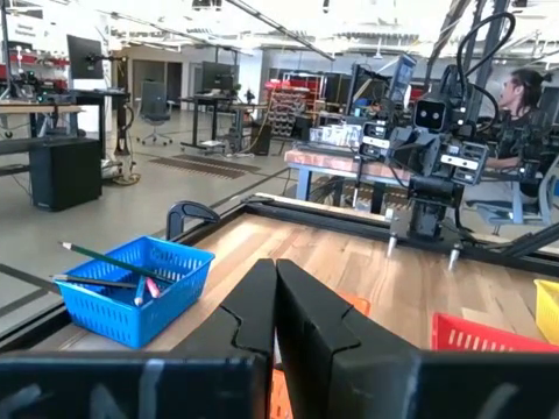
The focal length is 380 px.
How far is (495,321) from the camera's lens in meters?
0.505

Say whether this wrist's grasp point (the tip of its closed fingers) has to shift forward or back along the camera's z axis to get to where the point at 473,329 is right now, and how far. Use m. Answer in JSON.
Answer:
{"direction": "forward", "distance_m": 0.274}

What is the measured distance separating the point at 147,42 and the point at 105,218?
102.33 inches

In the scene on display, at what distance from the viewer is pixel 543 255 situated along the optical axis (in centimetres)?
70.8

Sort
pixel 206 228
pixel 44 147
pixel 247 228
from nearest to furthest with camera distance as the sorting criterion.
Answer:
pixel 206 228, pixel 247 228, pixel 44 147

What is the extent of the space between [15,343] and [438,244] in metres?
0.659

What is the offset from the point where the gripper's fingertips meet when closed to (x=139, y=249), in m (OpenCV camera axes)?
(-0.187, 0.033, 0.377)

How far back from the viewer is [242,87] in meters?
4.785

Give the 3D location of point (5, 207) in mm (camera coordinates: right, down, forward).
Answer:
(-2259, -16, 2897)

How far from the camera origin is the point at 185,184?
3.998 metres

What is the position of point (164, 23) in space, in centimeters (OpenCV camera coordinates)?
(-132.2, -213.7, 423.2)

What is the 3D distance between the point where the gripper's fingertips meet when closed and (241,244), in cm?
54.9

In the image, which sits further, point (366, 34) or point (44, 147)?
point (366, 34)

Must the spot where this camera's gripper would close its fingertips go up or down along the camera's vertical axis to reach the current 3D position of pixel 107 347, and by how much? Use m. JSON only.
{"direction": "down", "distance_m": 0.116}

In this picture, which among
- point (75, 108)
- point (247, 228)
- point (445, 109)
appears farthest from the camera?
point (75, 108)

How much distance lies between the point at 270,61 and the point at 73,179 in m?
2.733

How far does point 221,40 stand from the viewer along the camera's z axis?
442.7 cm

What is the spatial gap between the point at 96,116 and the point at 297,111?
2317 millimetres

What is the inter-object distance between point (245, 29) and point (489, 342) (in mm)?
4512

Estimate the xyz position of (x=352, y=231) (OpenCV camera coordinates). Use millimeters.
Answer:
(143, 43, 771)

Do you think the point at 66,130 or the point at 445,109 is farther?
the point at 66,130

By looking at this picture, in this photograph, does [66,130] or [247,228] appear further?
[66,130]

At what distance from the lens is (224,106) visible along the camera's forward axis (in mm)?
4818

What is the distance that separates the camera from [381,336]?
0.064 metres

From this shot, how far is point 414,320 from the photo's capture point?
48.2cm

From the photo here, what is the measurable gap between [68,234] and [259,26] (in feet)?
10.194

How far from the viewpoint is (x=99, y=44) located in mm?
3826
